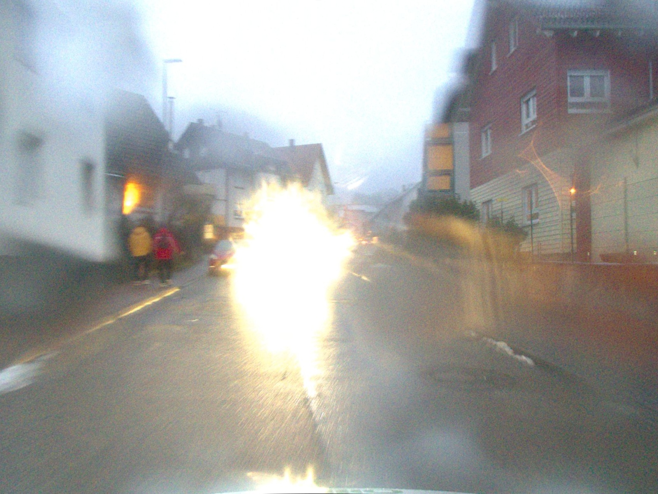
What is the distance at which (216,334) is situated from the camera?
10773 millimetres

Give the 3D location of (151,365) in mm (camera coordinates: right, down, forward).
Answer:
(-2127, 1345, 7903)

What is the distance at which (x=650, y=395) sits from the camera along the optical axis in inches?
271

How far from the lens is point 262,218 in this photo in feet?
212

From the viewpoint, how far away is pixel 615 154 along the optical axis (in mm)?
15134

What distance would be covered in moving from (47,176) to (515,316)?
9676 millimetres

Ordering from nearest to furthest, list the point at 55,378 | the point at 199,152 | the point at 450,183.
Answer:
the point at 55,378, the point at 450,183, the point at 199,152

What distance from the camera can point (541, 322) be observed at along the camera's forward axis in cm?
1214

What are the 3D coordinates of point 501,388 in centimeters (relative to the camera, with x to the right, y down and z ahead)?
(183, 144, 711)

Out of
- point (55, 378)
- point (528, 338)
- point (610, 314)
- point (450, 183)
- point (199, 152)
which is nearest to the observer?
point (55, 378)

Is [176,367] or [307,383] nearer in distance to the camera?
[307,383]

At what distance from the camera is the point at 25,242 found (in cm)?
1235

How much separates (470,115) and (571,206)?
33.5ft

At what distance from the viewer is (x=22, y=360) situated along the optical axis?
778cm

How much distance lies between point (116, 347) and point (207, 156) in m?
55.3

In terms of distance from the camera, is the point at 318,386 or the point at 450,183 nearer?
the point at 318,386

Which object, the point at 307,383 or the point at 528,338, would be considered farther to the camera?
the point at 528,338

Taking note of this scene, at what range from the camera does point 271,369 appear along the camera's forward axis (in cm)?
801

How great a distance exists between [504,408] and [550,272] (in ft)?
25.3

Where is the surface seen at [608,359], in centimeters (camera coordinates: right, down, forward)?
(351, 135, 844)

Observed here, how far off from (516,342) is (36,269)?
30.0ft

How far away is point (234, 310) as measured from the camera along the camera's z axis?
1399cm

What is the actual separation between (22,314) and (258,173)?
5376cm
